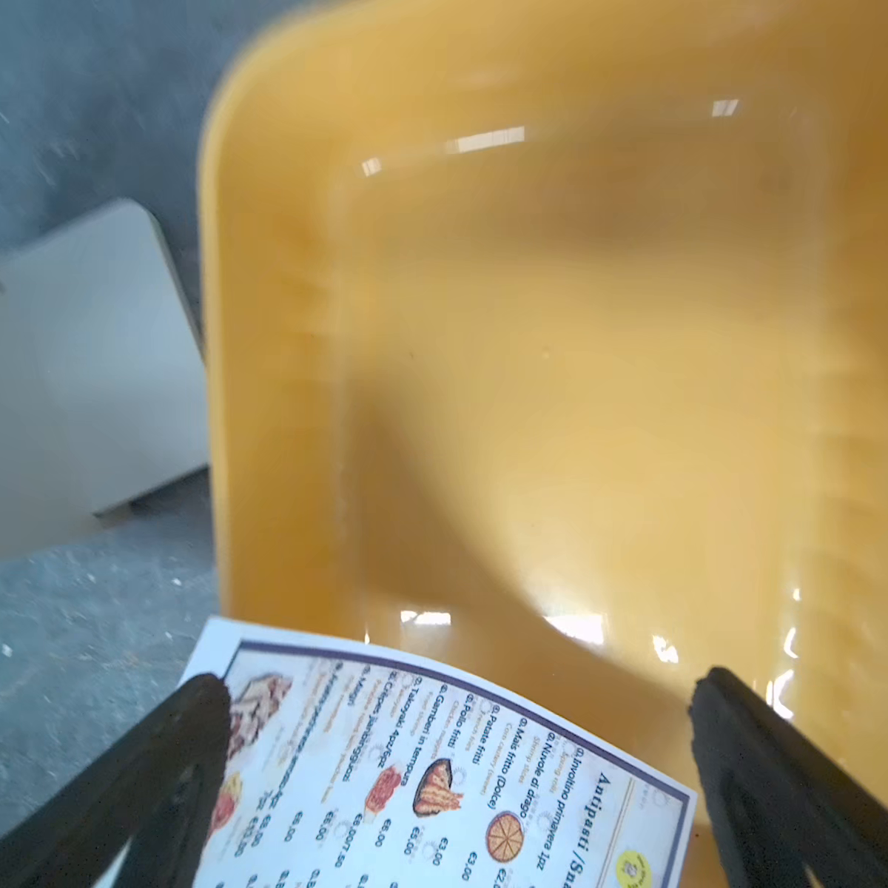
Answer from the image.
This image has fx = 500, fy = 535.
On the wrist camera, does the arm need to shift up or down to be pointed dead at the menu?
down

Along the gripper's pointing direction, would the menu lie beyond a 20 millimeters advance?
yes

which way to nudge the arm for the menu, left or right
left

